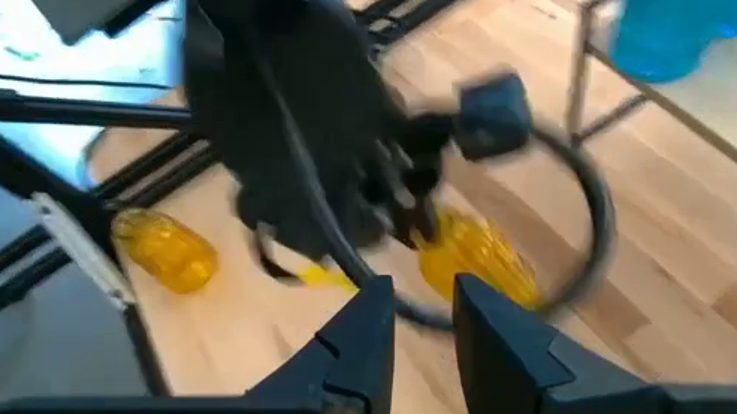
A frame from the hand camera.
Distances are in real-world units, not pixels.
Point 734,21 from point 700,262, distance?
20.1 centimetres.
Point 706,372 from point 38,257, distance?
73.1 centimetres.
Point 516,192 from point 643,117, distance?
15.9 centimetres.
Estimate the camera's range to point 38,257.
61.5 centimetres.
